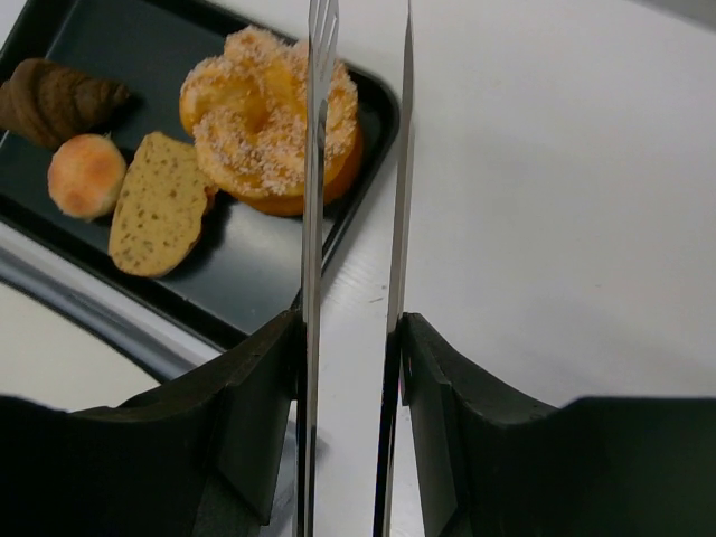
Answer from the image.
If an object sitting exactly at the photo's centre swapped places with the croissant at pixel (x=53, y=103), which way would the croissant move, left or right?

Right

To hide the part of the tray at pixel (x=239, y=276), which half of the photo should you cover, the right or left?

Left

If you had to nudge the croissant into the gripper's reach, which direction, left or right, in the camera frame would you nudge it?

Right

